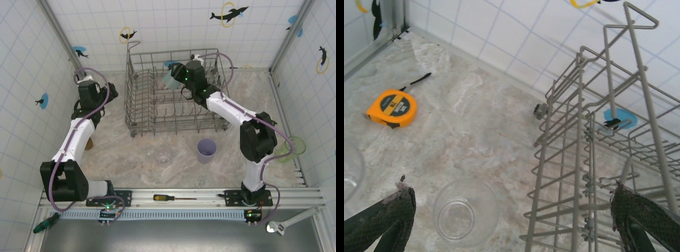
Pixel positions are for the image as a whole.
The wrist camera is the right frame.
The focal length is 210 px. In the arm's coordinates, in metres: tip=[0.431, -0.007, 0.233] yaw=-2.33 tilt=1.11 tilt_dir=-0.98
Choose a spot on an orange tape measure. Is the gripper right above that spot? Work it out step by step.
Orange tape measure: at (391, 108)
Where the gripper would land: (445, 238)
Error right in the image: about -0.113 m
Error up in the image: about 0.170 m
Image right, in the arm's axes = (cos(yaw), sin(yaw)) = (cos(-2.33), sin(-2.33)) = (-0.688, -0.725)
Image up, in the arm's axes = (-sin(yaw), cos(yaw)) = (0.725, -0.688)
Move = error right * image right + error up * image up = -0.113 * (-0.688, -0.725) + 0.170 * (0.725, -0.688) = (0.201, -0.035) m
Goal = tip + move = (0.431, -0.007) + (0.201, -0.035) = (0.632, -0.042) m
Length of the move = sqrt(0.201^2 + (-0.035)^2) = 0.204 m
Lined up (within 0.02 m)? 0.204 >= 0.02, so no
